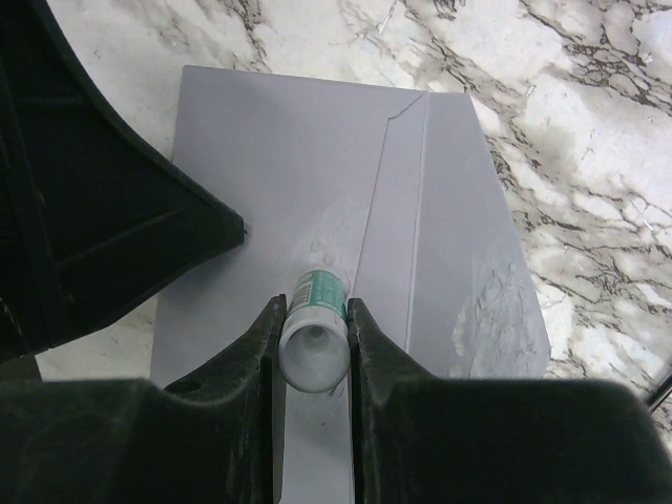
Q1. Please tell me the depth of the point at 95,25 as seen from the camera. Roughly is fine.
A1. 7 inches

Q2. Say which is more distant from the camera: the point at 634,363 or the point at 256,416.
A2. The point at 634,363

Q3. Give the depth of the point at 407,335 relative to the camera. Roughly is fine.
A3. 7 inches

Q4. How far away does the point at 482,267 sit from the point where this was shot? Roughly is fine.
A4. 7 inches

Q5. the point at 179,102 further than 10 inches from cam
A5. No

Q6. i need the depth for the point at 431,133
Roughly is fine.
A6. 7 inches

